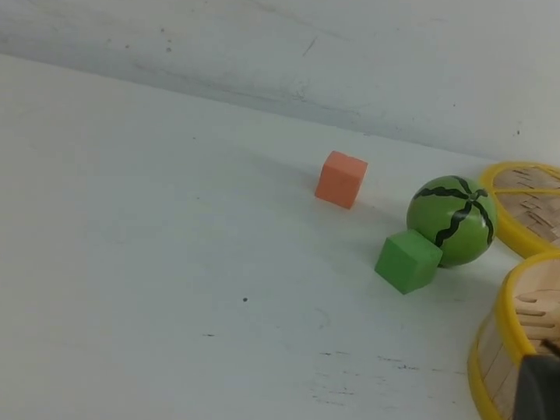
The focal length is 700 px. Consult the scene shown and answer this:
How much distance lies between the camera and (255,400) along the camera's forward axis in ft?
1.366

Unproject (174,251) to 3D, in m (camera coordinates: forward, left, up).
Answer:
(0.524, 0.077, -0.031)

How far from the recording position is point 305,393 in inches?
16.93

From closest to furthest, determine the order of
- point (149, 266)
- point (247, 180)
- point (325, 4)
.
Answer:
point (149, 266) < point (247, 180) < point (325, 4)

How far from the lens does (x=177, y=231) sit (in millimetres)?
546

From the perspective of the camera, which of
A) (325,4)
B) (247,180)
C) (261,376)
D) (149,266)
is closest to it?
(261,376)

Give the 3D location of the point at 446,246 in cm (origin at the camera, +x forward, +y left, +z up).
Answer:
(55.6, -13.4, -2.9)

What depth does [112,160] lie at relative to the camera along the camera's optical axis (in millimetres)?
611

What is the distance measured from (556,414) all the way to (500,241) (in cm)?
58.2

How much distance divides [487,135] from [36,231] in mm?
533

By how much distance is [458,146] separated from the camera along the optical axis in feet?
2.734

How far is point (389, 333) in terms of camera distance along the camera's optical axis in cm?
49.6

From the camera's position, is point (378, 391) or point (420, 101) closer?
point (378, 391)

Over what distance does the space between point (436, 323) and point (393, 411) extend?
0.347 ft

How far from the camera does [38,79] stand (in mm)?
707

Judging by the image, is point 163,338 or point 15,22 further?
point 15,22

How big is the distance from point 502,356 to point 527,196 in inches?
11.64

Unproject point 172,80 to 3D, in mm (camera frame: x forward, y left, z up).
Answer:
(789, 117, 142)

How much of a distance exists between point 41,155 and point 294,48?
304 millimetres

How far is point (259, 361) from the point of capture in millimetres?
445

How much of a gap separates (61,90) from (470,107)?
0.443 metres

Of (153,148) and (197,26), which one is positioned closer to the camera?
(153,148)

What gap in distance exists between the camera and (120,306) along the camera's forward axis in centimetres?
46.0
